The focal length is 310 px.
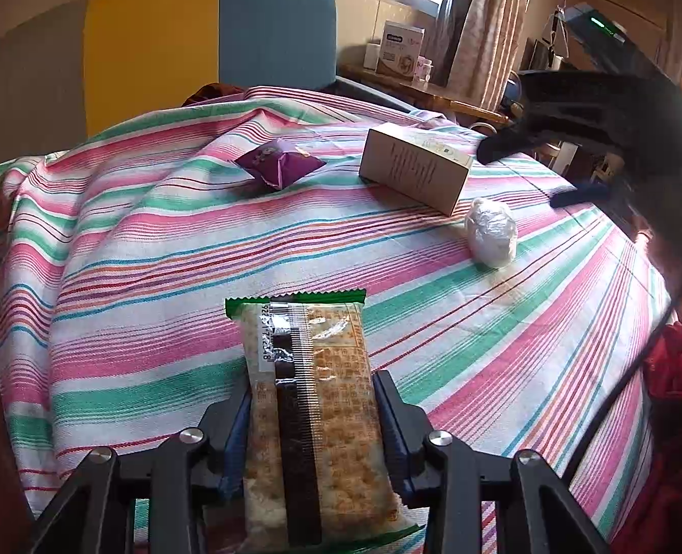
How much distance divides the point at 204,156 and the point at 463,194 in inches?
10.21

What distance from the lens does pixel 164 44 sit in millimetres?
539

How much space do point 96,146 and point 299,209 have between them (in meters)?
0.242

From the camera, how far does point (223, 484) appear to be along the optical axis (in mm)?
60

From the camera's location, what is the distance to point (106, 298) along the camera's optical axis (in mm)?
123

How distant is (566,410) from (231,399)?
176mm

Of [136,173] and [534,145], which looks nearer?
[534,145]

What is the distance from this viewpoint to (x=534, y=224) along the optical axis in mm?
315

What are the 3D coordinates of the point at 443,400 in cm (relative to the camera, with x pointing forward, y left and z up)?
(13.0, -4.8, -5.5)

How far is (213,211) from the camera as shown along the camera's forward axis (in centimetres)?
20.0

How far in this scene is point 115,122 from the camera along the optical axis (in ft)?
1.906

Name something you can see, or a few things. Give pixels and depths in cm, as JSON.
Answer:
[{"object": "striped tablecloth", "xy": [129, 265], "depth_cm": 14.2}]

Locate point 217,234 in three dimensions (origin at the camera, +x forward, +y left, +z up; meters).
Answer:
(0.183, 0.076, 0.027)

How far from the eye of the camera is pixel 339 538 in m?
0.066

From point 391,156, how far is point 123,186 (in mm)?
231

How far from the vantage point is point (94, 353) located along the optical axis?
101mm

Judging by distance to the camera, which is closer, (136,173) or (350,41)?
(136,173)

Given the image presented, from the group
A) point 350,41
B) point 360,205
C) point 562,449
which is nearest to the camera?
point 562,449
